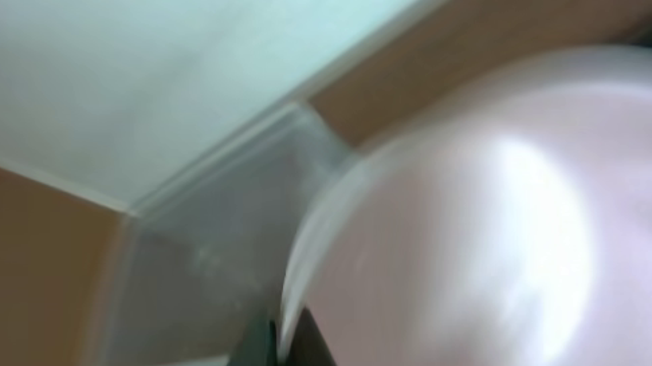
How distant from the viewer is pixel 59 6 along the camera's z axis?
0.434m

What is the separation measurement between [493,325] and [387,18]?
39.1cm

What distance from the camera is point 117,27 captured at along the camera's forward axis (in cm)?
45.7

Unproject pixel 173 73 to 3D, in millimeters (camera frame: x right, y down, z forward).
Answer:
(-187, -135, 517)

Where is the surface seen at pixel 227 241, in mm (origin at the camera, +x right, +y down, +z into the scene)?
(-115, 69, 500)

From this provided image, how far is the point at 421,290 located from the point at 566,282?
0.044 m

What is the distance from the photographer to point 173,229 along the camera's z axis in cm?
52.1

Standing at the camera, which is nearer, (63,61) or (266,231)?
(266,231)

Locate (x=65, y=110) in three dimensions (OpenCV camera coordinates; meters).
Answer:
(-0.361, -0.100, 0.568)

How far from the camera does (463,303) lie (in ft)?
0.442

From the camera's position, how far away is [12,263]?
24.84 inches

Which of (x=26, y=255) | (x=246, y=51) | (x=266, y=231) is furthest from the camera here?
(x=26, y=255)

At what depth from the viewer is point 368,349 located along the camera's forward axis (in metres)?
0.124

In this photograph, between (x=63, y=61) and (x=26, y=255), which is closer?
(x=63, y=61)

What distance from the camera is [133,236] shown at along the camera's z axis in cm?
50.5

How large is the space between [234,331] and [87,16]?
36.8cm

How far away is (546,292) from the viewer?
0.447ft

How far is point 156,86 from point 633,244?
526 millimetres

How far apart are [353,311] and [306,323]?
0.145 feet

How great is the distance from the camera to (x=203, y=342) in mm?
458

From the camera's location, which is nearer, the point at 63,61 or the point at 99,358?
the point at 99,358

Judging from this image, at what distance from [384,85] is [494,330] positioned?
32.3cm

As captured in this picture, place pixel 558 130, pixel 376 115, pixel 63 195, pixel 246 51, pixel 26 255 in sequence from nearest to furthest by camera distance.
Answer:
pixel 558 130, pixel 376 115, pixel 246 51, pixel 26 255, pixel 63 195
